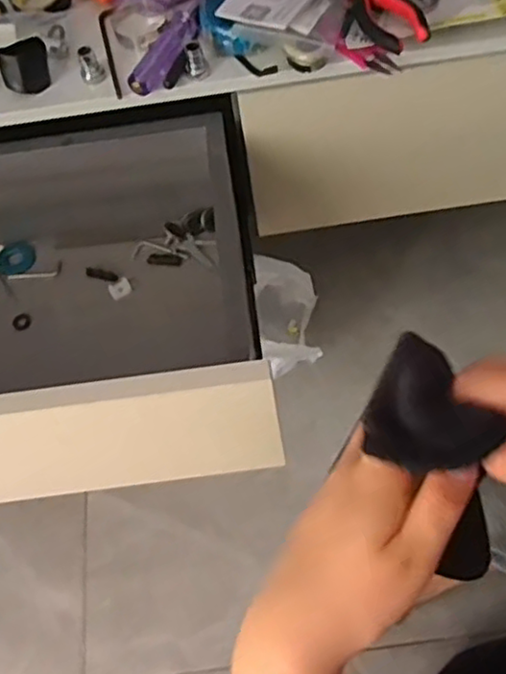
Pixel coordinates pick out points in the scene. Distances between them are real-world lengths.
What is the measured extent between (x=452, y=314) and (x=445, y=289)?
3.8cm

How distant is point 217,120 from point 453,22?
236 mm

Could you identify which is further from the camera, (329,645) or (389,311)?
(389,311)

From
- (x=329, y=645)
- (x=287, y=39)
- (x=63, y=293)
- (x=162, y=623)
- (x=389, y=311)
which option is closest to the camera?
(x=329, y=645)

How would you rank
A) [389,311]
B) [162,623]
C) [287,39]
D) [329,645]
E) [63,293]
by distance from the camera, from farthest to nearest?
[389,311] > [162,623] > [63,293] > [287,39] > [329,645]

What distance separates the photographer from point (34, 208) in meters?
0.740

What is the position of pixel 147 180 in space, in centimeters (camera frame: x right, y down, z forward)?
(-11.7, -17.5, 73.7)

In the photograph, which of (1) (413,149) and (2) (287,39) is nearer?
(2) (287,39)

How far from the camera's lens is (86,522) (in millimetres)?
889

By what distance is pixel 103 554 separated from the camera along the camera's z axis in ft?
2.851

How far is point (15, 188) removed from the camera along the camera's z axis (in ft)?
2.343

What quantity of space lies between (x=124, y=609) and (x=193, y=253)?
1.521 ft

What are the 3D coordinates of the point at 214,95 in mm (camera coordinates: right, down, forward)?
(-35, -223, 611)

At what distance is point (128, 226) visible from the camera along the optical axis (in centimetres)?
77.8

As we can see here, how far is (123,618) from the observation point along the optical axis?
0.830 meters

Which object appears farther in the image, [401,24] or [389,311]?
[389,311]

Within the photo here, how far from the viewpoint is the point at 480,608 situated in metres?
0.770

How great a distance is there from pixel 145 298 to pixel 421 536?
52.9 centimetres

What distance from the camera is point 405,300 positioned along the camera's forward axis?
967 mm

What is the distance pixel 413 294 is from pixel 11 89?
605mm

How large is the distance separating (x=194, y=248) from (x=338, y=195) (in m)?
0.197

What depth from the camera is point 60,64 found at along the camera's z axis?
2.058ft

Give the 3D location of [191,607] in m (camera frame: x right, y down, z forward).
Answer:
(-0.079, 0.351, 0.840)
